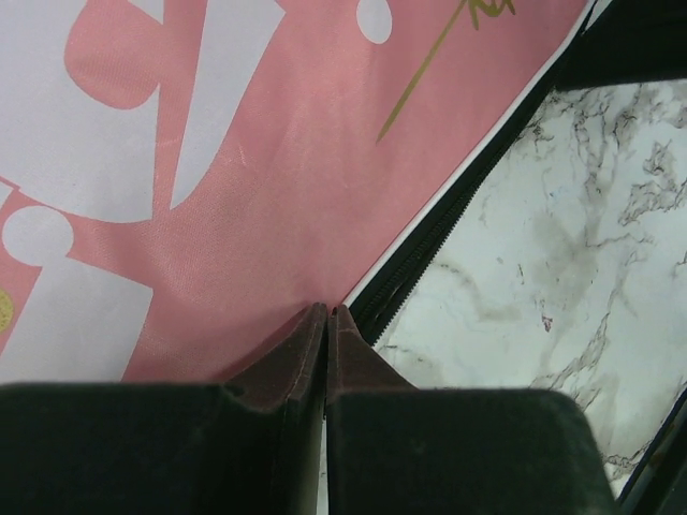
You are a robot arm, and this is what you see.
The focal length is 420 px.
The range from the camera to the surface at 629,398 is 23.2 cm.
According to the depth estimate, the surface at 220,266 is 13.6 cm from the camera.
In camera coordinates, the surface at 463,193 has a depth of 17.5 cm.
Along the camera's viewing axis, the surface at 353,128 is 14.9 cm out.
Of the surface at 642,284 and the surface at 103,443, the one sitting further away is the surface at 642,284.
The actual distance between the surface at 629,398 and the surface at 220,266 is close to 23.3 cm.
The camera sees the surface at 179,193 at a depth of 13.4 cm.
